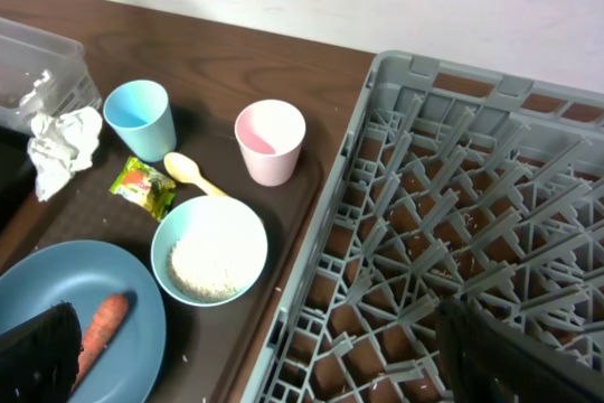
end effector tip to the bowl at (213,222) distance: 323mm
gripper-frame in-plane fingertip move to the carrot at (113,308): left: 141mm; down: 184mm
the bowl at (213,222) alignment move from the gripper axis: left: 44mm; down: 124mm
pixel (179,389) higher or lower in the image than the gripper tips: lower
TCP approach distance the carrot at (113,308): 218mm
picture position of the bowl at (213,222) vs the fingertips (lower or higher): higher
